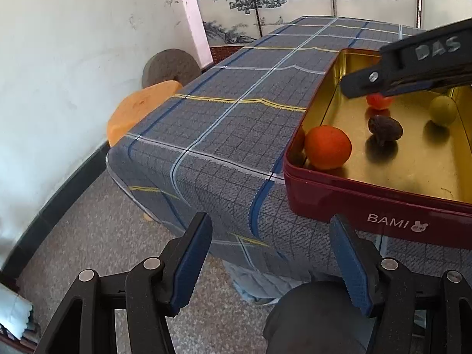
If the small orange fruit at pixel 327,145 were packed so it is in the same image column as the green fruit at pixel 442,108, would that mean pushing it right?
=> Yes
After mirroring the image horizontally, which of the two has the smaller x coordinate, the green fruit at pixel 442,108 or the small orange fruit at pixel 327,145?
=> The green fruit
